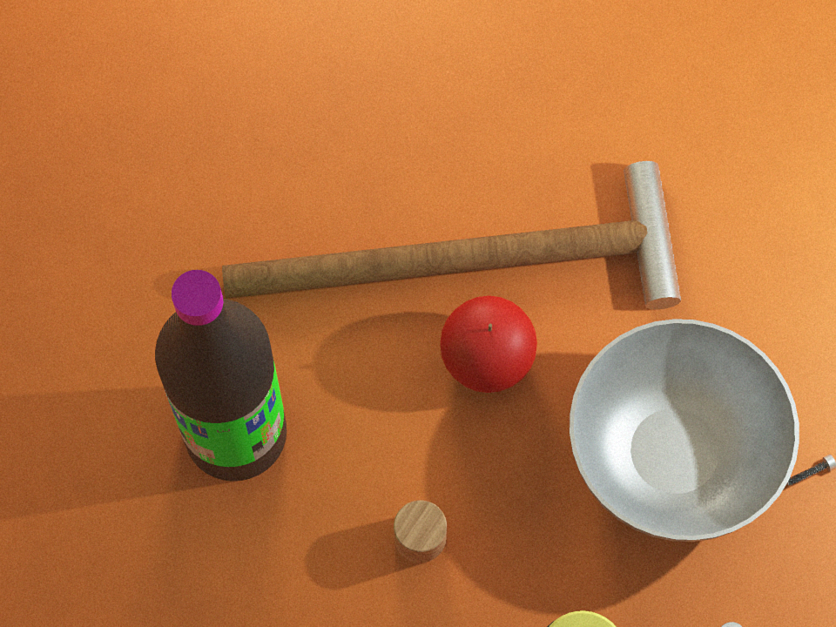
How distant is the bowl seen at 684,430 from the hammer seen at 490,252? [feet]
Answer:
0.6 feet
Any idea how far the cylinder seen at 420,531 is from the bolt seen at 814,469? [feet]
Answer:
1.0 feet
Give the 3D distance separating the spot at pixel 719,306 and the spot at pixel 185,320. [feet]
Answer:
1.6 feet
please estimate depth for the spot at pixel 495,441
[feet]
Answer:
5.2 feet
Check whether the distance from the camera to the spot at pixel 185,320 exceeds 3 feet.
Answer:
Yep
